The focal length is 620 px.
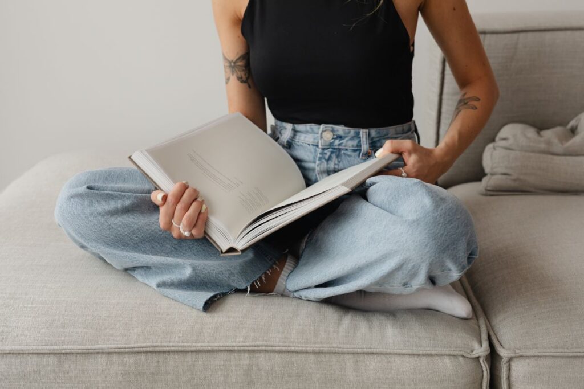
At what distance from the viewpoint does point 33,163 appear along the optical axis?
6.81 ft

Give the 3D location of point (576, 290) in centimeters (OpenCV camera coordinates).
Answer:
(47, 16, 102)

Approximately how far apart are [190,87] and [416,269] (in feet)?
4.01

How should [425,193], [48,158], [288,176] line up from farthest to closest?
1. [48,158]
2. [288,176]
3. [425,193]

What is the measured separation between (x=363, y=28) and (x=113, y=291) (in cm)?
65

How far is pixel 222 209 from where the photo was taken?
98cm

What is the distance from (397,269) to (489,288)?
261mm

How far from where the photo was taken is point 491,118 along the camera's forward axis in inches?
60.2

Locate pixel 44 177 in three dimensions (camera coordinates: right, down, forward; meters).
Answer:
(-0.63, -0.04, 1.56)

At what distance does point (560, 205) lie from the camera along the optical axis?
136 cm

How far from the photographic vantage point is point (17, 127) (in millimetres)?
2010

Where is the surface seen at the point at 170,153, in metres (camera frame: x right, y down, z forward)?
(-0.20, -0.07, 1.00)

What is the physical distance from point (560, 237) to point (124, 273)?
2.74 ft

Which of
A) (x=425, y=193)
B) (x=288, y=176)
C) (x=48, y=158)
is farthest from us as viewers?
(x=48, y=158)

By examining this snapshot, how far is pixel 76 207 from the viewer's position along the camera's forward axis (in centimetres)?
108

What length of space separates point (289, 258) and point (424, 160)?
0.30 m

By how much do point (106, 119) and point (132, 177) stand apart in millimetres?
878

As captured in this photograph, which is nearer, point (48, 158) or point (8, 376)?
point (8, 376)

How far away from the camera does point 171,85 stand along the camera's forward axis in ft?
6.36

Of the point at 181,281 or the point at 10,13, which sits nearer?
the point at 181,281

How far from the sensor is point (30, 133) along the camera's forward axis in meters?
2.02

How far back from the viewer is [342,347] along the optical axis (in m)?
0.95
